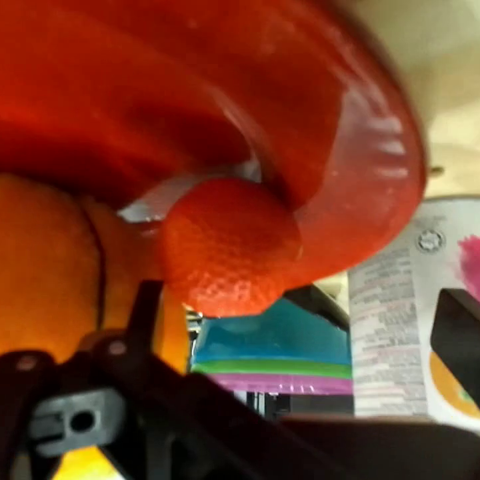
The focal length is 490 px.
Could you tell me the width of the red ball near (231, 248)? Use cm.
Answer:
4.1 cm
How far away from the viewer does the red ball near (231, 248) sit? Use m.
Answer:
0.134 m
